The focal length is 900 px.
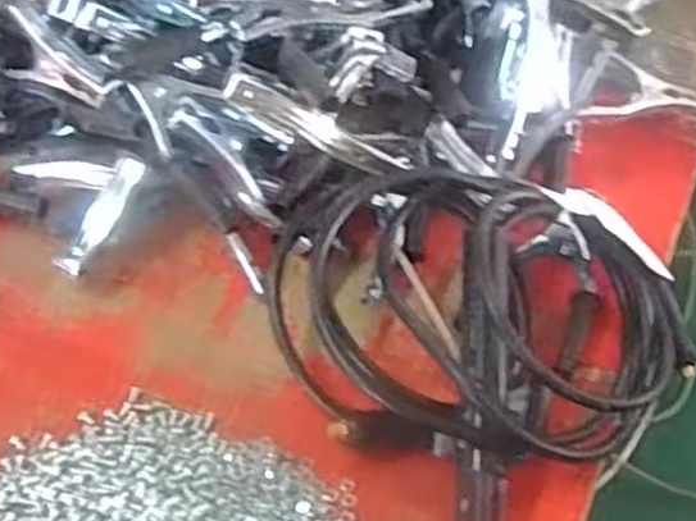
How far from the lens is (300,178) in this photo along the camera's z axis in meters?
0.631

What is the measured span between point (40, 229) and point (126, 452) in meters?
0.194

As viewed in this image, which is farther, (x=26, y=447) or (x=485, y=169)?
(x=485, y=169)

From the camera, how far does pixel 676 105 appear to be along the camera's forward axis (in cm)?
73.1

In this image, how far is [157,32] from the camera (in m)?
0.612

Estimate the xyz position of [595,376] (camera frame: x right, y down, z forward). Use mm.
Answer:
(162, 76, 592)

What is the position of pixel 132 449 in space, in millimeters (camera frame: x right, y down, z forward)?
(-129, 113, 538)

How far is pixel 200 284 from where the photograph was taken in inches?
24.64

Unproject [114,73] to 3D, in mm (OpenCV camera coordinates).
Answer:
(-157, -126, 603)

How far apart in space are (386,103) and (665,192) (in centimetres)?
23.3

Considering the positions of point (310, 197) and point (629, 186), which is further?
point (629, 186)

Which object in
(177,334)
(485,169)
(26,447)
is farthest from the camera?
(485,169)

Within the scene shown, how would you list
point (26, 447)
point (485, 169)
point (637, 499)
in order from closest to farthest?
point (26, 447), point (485, 169), point (637, 499)

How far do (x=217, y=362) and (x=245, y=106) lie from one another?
6.74 inches

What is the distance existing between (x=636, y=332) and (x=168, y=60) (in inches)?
14.24

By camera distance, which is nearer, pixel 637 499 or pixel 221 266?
pixel 221 266

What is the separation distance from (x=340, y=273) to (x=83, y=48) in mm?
231

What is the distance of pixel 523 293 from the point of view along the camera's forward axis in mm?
605

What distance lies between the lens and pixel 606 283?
611 millimetres

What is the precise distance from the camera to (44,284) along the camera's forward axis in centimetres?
61.7

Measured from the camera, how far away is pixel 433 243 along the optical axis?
2.108 ft

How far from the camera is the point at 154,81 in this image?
0.611m

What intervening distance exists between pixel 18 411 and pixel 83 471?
0.224 feet
